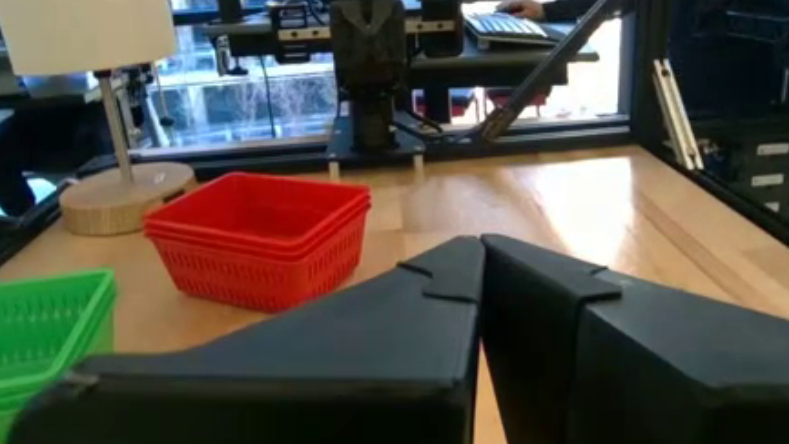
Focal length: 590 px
Before I do anything, I need to know how wide the red basket at [261, 253] is. (in millimeters) Roughly is fine. Answer: 175 millimeters
Give me the depth of the red basket at [261, 253]. (in millimeters) Roughly is fine. Answer: 438 millimeters
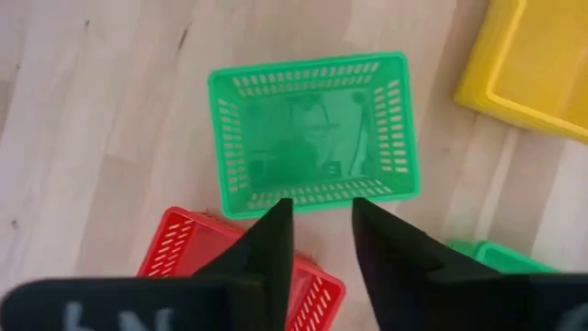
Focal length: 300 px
Before I do anything, I need to know how wide the green basket at [315, 146] is. (in millimeters) Roughly is fine. Answer: 151 millimeters
Give me the depth of the green basket at [315, 146]. (in millimeters) Roughly is fine. Answer: 277 millimeters
